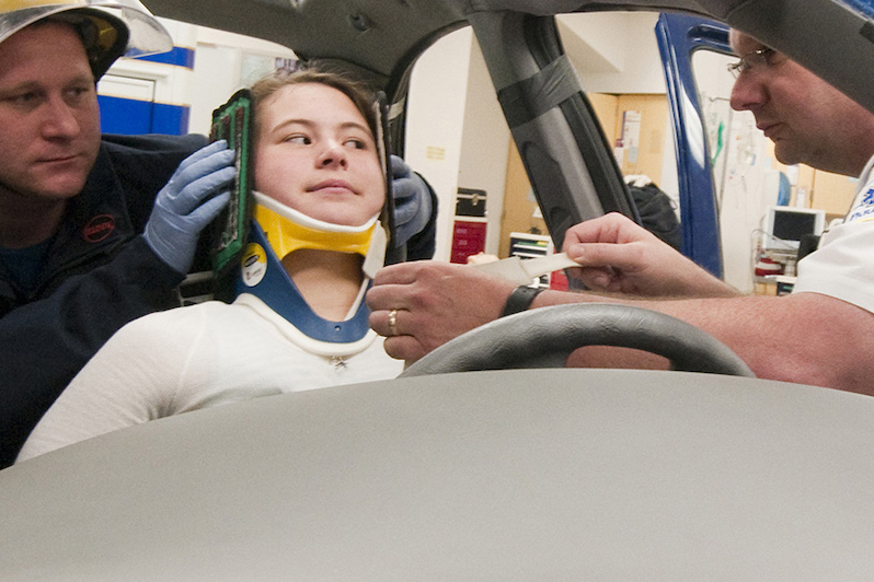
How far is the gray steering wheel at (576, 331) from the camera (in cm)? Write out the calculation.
Opposite edges: (404, 370), (753, 370)
Real size ≈ 30.6 cm
Apparent size = 753 − 404 = 349 px
Focal length ≈ 1440 px
Distance from the camera = focal length × real size ÷ apparent size = 1440 × 30.6 ÷ 349 = 126.3 cm
